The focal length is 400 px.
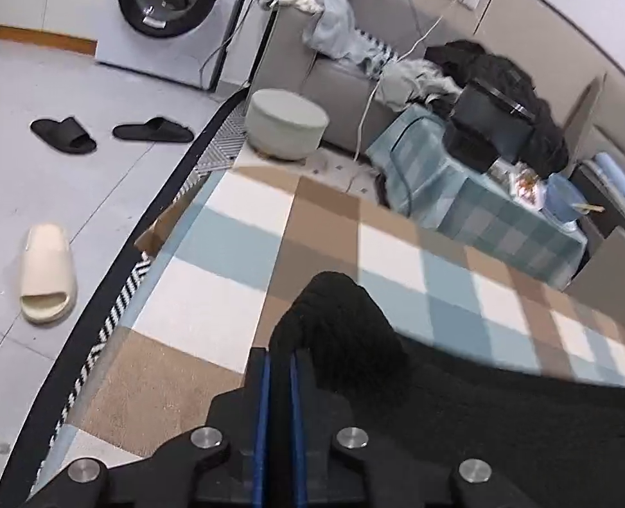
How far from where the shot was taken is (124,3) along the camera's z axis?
1.347 meters

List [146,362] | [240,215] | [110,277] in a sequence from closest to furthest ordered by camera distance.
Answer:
[146,362], [240,215], [110,277]

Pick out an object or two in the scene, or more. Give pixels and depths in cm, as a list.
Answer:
- checked rug (265,214): 32.1 cm

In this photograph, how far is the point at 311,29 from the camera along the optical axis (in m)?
1.308

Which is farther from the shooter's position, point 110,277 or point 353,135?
point 353,135

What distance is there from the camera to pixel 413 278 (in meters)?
0.338

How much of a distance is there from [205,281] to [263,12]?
151.9 centimetres

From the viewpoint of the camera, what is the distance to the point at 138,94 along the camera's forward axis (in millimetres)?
1444

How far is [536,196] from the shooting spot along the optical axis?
41.72 inches

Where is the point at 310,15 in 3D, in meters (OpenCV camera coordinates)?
(0.010, -0.883, 1.274)

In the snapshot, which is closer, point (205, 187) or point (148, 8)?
point (205, 187)

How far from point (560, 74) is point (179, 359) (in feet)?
9.674

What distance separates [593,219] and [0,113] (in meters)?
2.907

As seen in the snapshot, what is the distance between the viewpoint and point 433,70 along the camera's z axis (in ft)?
4.690

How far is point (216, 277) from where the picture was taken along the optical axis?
0.248 m

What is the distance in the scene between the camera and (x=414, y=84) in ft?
4.486

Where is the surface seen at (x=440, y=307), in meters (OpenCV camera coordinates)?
(0.109, 0.045, 0.322)

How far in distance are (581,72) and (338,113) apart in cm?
204.5
